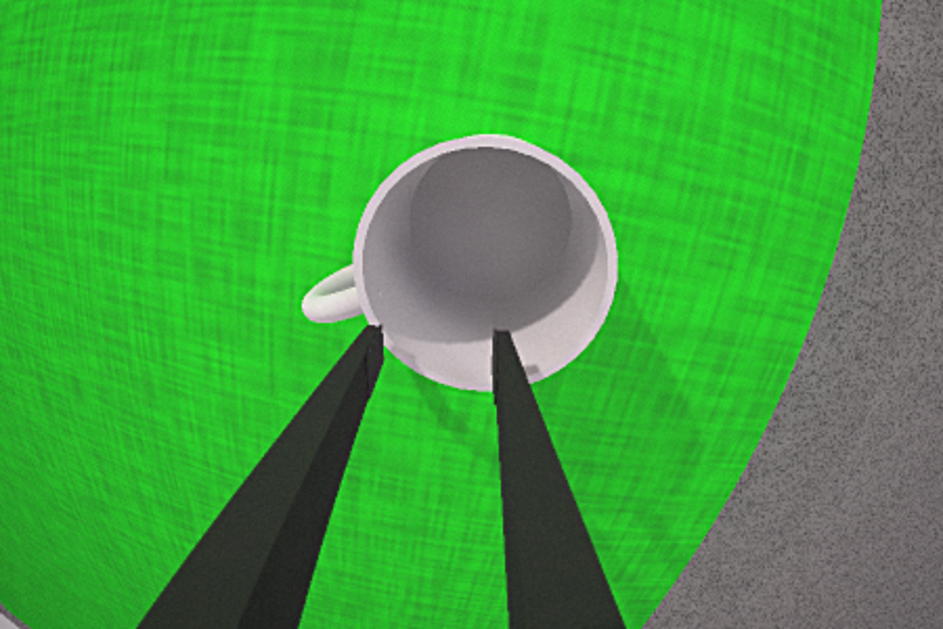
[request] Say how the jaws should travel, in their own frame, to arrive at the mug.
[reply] 1.3 cm to the right, 0.3 cm up and 8.3 cm forward
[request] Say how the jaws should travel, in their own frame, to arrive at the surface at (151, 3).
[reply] 16.8 cm to the left, 15.1 cm up and 9.7 cm forward
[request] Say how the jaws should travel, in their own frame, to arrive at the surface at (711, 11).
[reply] 12.4 cm to the right, 12.8 cm up and 8.3 cm forward
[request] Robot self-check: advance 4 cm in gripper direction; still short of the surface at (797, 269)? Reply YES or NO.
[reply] YES
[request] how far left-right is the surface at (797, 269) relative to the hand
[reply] 18.7 cm to the right
